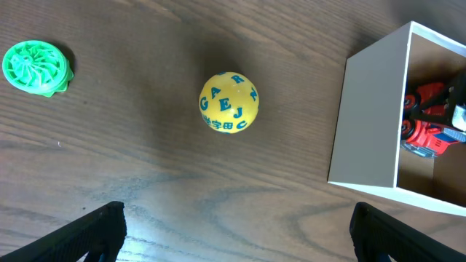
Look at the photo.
How far to the left or right of where the gripper is pointing is the green ridged toy?
18.9 cm left
What is the depth gap between the gripper fingertips and the ball, along the approach direction only?
15.1 cm
find the forward offset of the green ridged toy from the fingertips along the gripper's axis
15.6 cm
How much do the fingers need to go left or right to get in line with the ball?
0.5 cm left
Given the wrist camera frame, should the end effector be moved up or down to point directly at the green ridged toy?
Up
